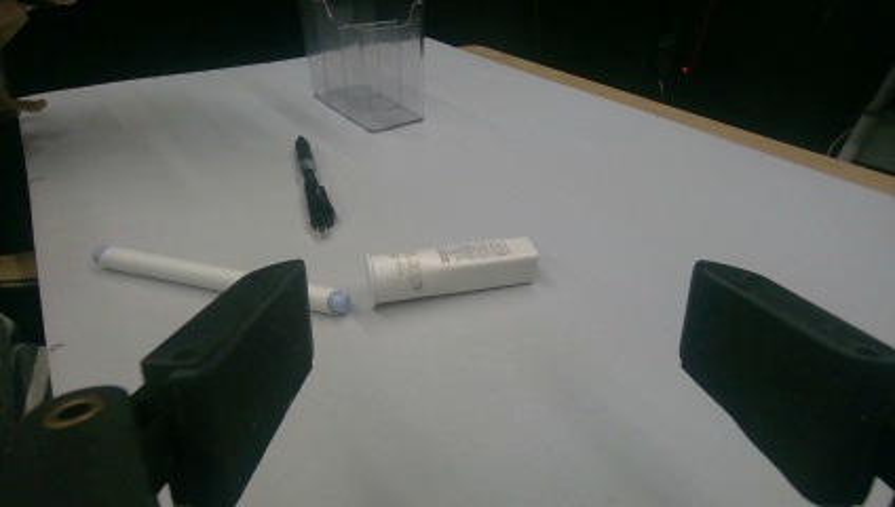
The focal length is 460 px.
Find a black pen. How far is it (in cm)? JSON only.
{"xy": [321, 214], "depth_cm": 28.6}
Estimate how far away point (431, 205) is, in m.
0.314
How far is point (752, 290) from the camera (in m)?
0.081
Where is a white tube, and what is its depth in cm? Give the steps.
Pixel: (473, 267)
Edge pixels: (371, 280), (536, 258)
Apparent span = √((536 − 371)² + (280 − 258)²) = 166 px
True span ≈ 8.6 cm
Depth = focal length × true span ÷ apparent span = 460 × 8.6 ÷ 166 = 23.8 cm
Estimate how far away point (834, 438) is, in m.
0.065
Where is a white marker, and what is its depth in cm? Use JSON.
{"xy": [184, 271], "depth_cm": 23.6}
